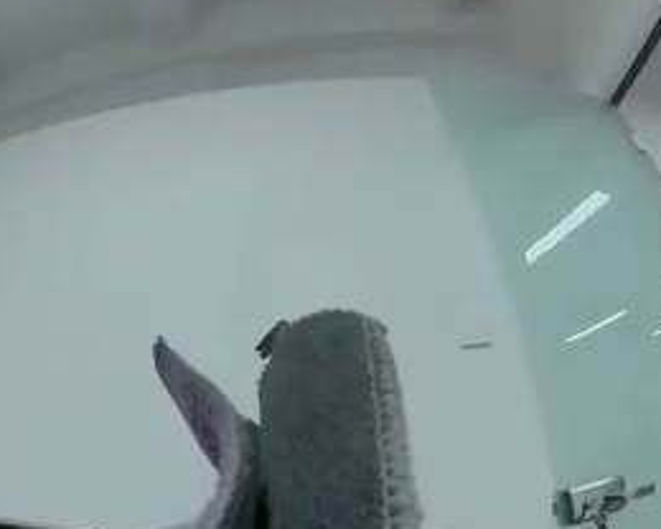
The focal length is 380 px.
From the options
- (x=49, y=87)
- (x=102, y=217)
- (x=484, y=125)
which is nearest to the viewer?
(x=102, y=217)

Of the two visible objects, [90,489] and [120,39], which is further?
[120,39]

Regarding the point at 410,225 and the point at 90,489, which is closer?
the point at 90,489

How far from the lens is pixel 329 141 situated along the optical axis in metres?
1.23

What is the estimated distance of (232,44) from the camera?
164.0cm

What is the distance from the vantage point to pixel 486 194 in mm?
1169

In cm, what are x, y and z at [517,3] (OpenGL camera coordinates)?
(92.4, 128.7, -168.5)

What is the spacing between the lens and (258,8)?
179.6cm

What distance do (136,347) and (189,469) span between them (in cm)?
34.8

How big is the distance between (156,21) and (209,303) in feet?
5.00

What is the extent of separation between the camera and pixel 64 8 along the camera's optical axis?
149.5 centimetres

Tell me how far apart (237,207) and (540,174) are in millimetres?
973

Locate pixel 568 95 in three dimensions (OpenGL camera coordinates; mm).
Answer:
(978, 713, -1458)

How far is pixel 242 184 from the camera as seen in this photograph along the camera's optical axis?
114.2 centimetres

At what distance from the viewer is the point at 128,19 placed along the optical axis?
1641 mm

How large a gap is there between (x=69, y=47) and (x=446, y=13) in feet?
6.34

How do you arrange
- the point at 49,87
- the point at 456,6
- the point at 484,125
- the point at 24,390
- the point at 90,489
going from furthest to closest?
the point at 456,6, the point at 49,87, the point at 484,125, the point at 24,390, the point at 90,489

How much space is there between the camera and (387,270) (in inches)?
40.57

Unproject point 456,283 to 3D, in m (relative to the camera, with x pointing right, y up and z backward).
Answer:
(0.337, -0.046, -1.021)

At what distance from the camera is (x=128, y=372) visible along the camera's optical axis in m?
0.87

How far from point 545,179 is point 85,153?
5.130 ft

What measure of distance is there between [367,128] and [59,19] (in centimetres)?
166.2

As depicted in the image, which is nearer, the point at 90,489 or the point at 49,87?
the point at 90,489
